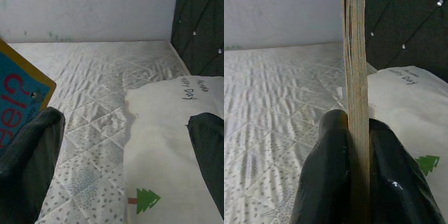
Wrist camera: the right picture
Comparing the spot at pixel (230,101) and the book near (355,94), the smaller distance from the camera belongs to the book near (355,94).
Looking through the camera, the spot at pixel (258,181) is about 0.469 meters away.
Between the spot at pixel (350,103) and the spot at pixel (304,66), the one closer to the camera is the spot at pixel (350,103).
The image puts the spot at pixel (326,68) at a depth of 1.036 meters.
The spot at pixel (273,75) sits 0.949 meters from the camera.
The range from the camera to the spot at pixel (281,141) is 0.580 meters.
